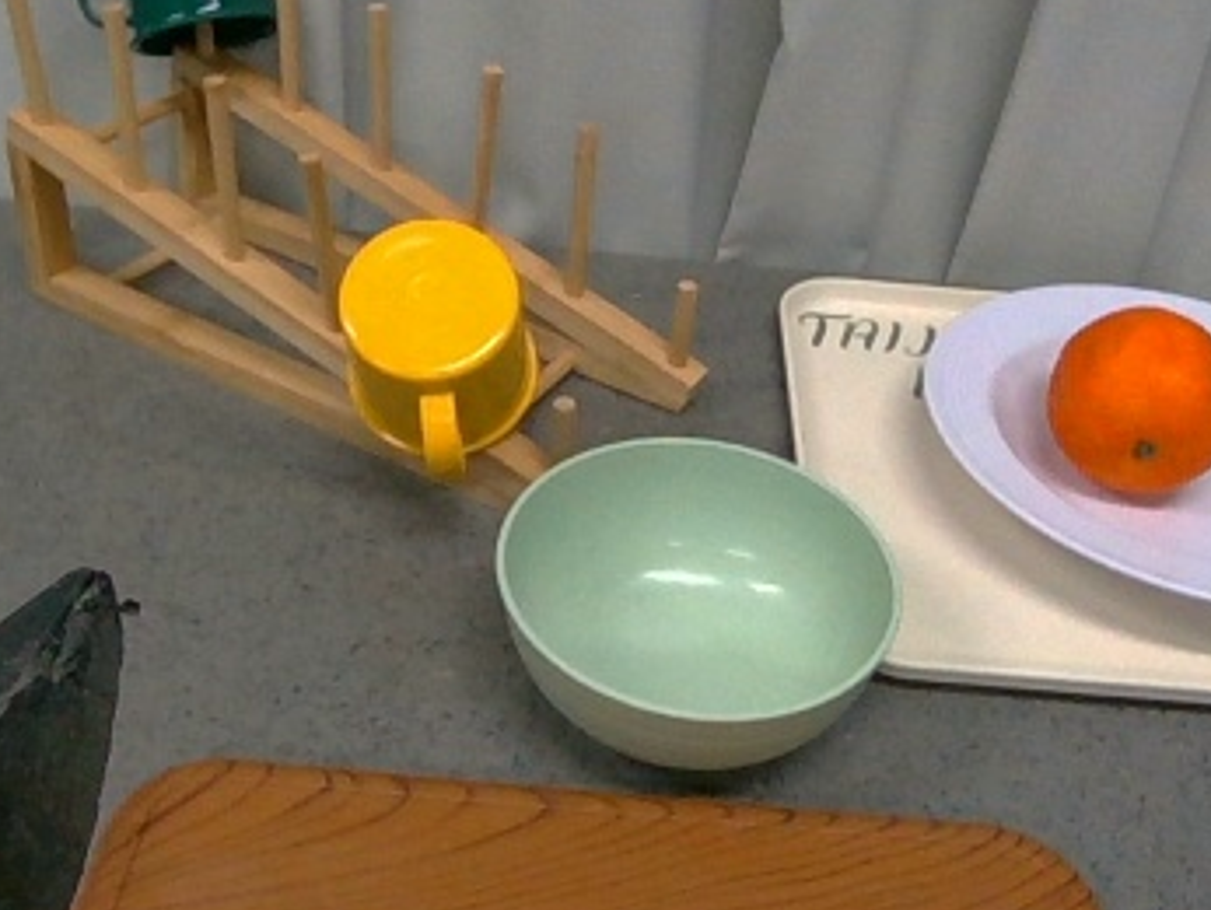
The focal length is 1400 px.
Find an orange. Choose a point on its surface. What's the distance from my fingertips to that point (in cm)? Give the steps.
Where the fingertips would meet: at (699, 622), depth ≈ 10.2 cm
Orange: at (1139, 379), depth ≈ 55.8 cm
Forward = object depth − fingertip depth = 55.8 − 10.2 = 45.6 cm
Right of the fingertips ≈ 22.3 cm
Down from the fingertips ≈ -1.4 cm
Straight-line distance = √(forward² + right² + down²) = √(45.6² + 22.3² + (-1.4)²) = 50.8 cm
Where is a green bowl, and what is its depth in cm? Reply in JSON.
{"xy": [705, 607], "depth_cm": 52.1}
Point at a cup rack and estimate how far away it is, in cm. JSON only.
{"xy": [649, 362], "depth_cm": 64.1}
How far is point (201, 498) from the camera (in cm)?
57.4
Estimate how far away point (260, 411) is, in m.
0.630
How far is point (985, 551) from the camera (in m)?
0.570
